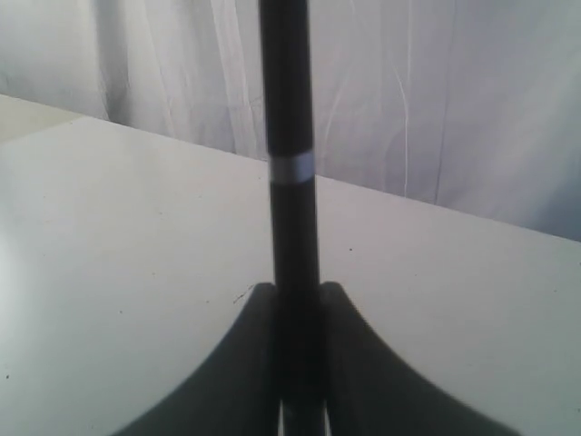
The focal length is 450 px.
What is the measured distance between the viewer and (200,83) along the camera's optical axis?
0.962m

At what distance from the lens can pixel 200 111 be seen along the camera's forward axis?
100.2cm

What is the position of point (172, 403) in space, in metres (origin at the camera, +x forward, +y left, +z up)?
(0.069, 0.018, -0.031)

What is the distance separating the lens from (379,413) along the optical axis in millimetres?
63

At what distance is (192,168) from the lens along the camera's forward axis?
2.485ft

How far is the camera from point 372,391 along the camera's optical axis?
70 millimetres

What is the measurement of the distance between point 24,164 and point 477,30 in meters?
0.789

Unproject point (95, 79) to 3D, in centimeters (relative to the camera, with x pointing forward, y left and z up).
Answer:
(125.7, 54.0, 33.2)

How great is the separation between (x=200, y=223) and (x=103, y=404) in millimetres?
271

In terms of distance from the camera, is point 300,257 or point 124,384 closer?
point 300,257

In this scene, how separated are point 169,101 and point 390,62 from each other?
1.974 feet

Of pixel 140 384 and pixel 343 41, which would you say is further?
pixel 343 41

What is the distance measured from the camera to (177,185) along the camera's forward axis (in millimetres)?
700

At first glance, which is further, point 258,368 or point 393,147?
point 393,147

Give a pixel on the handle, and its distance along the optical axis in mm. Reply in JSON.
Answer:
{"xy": [289, 109], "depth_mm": 89}

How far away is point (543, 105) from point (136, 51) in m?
0.889

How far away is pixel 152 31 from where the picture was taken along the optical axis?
0.999m

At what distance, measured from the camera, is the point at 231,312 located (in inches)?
17.03
